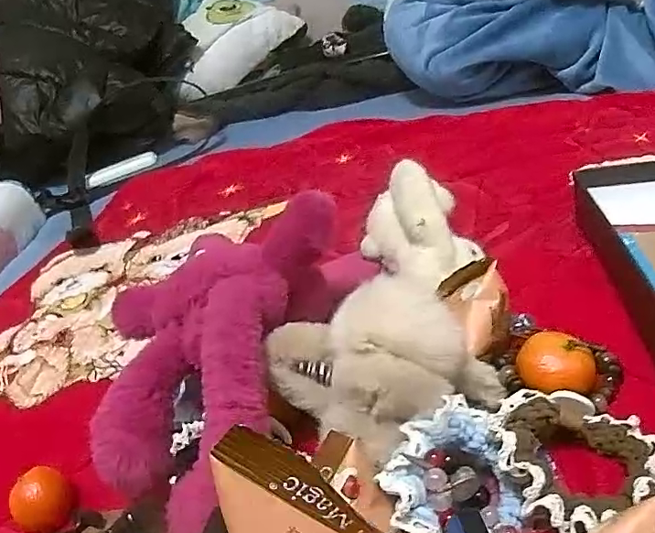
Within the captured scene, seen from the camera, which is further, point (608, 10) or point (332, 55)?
point (332, 55)

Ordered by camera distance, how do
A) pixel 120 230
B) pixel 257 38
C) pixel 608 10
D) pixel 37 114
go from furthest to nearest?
pixel 257 38
pixel 37 114
pixel 608 10
pixel 120 230

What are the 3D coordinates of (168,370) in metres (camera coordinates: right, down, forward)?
(-0.076, 0.048, 0.258)

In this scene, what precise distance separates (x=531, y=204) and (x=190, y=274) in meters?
0.293

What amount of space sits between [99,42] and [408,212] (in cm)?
97.3

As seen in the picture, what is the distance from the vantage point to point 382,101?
3.105 feet

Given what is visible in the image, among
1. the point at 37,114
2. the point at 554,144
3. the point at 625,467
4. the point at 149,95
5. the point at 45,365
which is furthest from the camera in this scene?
the point at 149,95

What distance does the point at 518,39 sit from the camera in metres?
0.741

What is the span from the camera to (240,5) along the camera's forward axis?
1225 mm

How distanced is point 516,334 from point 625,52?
23.99 inches

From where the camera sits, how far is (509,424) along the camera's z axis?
0.671 feet

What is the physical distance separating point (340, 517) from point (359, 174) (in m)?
0.531

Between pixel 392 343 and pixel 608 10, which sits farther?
pixel 608 10

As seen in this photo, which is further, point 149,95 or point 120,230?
point 149,95

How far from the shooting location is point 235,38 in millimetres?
1172

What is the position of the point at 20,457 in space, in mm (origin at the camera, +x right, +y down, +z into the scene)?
(-203, 116, 315)

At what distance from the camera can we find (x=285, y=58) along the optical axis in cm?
117.5

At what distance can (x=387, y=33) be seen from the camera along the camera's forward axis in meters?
0.861

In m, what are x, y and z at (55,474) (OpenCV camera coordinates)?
(-0.151, 0.107, 0.268)

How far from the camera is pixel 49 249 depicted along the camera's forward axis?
27.36 inches

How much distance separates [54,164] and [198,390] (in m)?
0.845

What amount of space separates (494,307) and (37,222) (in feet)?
2.497

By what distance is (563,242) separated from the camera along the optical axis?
1.254 feet
